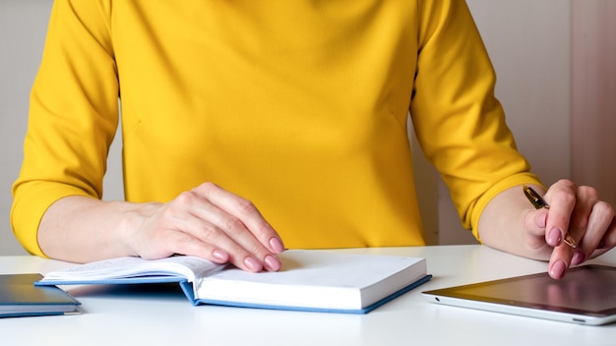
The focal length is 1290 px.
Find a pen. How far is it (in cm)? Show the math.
Location: (544, 204)
Endpoints: (524, 185), (575, 248)
Apparent span = √((575 − 524)² + (248 − 185)²) = 81 px
Actual span ≈ 8.5 cm
Depth = focal length × actual span / apparent span = 1290 × 8.5 / 81 = 135.4 cm
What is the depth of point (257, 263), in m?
1.173
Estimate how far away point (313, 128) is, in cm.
163.6
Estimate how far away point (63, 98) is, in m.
1.621
